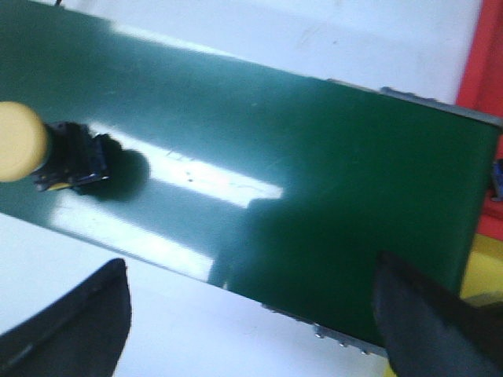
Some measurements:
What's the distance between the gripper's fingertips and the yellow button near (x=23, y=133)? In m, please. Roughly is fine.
0.12m
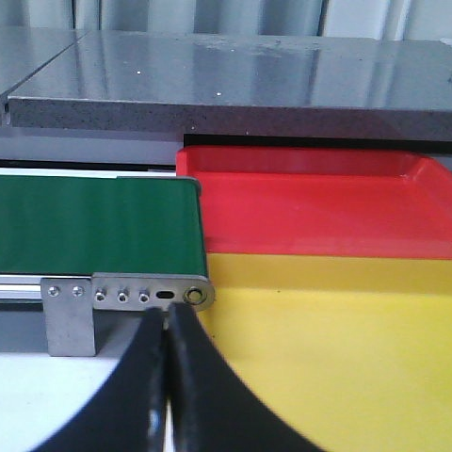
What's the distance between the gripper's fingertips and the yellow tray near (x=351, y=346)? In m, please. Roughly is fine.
0.27m
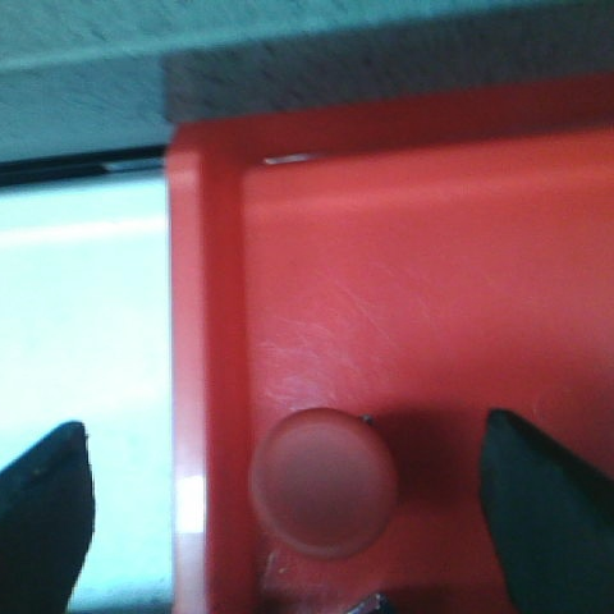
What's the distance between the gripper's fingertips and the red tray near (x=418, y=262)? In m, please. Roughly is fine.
0.14m
